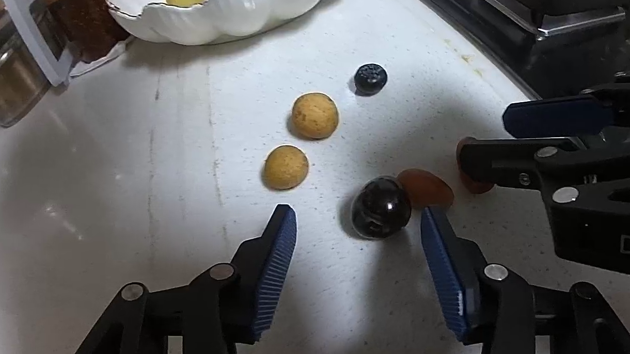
Seen from the camera, the dark plum located at <380, 212> lies at a depth of one hundred twenty-eight millimetres.
Edge to edge, the dark plum located at <380, 212> spans twenty-seven millimetres.
The white scalloped bowl located at <251, 0> and the dark plum located at <380, 212> are one hundred sixty-two millimetres apart.
